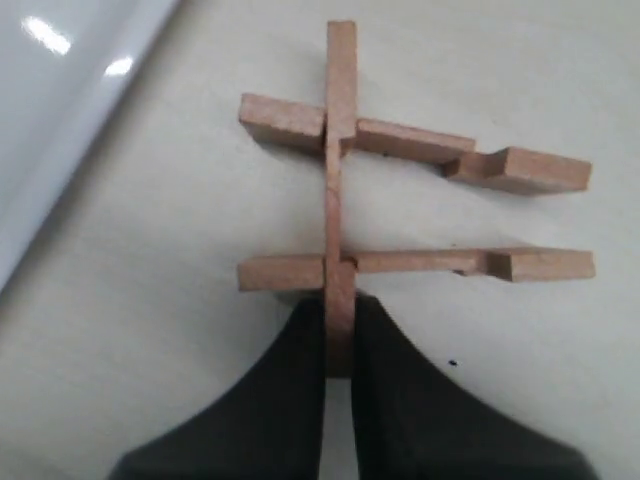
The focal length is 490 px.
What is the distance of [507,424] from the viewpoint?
64mm

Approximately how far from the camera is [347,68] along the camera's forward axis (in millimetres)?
102

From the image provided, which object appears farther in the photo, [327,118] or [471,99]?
[471,99]

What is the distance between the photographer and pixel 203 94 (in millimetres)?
126

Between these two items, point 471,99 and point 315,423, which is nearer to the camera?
point 315,423

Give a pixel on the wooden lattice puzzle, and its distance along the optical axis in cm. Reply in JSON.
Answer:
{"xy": [420, 262], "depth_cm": 11.1}

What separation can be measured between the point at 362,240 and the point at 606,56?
80 millimetres

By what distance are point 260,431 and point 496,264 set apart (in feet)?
0.225

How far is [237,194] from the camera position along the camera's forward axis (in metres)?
0.126

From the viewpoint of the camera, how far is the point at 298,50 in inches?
5.00

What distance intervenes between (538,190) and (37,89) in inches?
4.90

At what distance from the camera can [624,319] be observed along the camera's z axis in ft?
0.426

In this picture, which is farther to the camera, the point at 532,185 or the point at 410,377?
the point at 532,185

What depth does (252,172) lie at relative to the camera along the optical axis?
126mm

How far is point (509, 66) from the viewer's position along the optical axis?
0.423ft

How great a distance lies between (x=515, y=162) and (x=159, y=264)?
0.286ft

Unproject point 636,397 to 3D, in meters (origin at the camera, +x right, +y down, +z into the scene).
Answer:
(0.083, 0.046, 0.130)

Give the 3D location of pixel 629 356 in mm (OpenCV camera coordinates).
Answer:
(81, 36, 130)
